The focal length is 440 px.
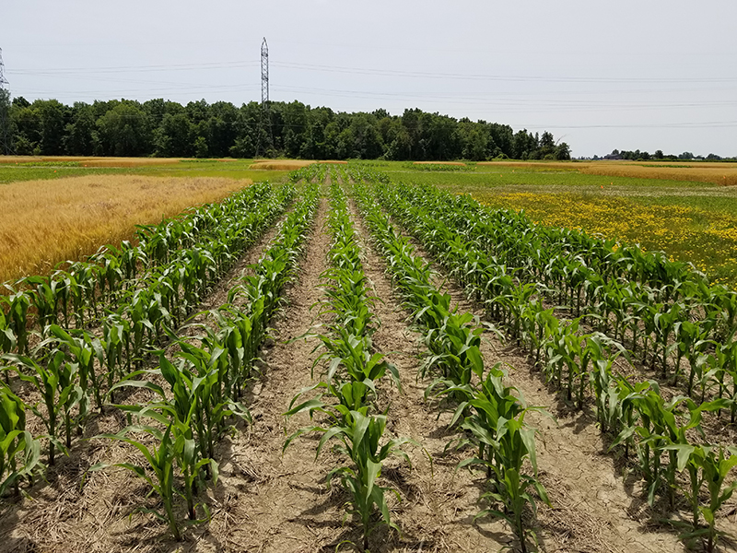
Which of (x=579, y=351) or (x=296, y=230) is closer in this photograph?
(x=579, y=351)

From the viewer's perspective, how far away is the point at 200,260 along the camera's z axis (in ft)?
23.3

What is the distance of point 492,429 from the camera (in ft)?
10.00

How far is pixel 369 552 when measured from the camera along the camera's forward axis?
276cm

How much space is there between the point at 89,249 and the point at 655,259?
34.1 ft

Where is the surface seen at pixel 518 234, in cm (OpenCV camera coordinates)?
(317, -89, 938)

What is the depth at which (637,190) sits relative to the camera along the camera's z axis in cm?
3111

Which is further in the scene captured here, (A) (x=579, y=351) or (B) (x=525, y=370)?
(B) (x=525, y=370)

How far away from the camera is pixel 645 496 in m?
3.18

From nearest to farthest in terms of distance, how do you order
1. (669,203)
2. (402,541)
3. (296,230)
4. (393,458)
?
(402,541) < (393,458) < (296,230) < (669,203)

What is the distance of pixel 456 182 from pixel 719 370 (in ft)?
107

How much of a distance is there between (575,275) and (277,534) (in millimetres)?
5674

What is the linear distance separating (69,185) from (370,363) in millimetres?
28113

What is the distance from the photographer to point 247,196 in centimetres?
1798

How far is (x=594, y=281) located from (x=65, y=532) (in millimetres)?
6289

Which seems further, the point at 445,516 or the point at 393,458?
the point at 393,458

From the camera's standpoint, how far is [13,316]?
484 cm

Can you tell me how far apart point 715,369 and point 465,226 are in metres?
8.67

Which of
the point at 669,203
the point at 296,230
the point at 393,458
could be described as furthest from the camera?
the point at 669,203

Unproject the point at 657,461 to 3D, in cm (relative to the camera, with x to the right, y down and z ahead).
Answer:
(200, 128, 308)

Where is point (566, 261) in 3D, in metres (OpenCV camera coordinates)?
(3.17, -0.24, 7.12)

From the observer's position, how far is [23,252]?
296 inches

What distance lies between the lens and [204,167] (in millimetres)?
56281
